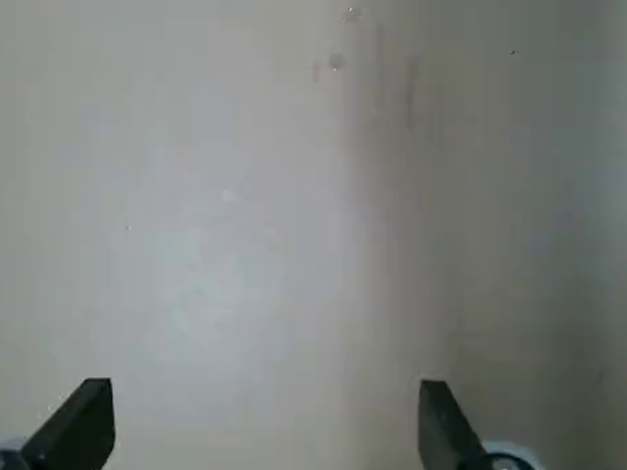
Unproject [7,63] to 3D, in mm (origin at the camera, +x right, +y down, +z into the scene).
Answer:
(-328, -184, 537)

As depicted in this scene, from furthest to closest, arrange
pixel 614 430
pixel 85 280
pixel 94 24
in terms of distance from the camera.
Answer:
pixel 614 430
pixel 85 280
pixel 94 24

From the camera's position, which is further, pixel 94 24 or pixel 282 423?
pixel 282 423

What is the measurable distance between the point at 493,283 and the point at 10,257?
1.792 ft

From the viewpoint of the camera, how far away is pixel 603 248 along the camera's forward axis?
1.916 ft

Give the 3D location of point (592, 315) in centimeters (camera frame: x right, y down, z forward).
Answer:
(31.5, 9.1, 59.7)

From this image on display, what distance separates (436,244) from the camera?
0.581 metres

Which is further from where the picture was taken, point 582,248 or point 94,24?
point 582,248

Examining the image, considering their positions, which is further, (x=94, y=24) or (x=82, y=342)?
(x=82, y=342)

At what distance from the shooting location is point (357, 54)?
0.544m

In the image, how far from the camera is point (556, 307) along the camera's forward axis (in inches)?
23.42

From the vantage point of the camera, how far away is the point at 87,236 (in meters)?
0.573

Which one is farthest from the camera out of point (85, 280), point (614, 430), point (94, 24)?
point (614, 430)

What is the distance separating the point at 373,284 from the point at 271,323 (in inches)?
4.85

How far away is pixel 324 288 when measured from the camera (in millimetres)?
587

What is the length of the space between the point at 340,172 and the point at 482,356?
0.267m

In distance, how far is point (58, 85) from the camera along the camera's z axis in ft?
1.780

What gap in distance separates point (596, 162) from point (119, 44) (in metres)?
0.528

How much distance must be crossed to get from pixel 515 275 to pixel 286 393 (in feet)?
0.959

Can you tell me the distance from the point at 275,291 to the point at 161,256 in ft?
0.437

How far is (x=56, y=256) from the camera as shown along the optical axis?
576mm

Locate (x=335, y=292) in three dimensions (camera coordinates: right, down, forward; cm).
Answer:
(2.4, 6.4, 58.8)

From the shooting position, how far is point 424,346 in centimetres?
60.0
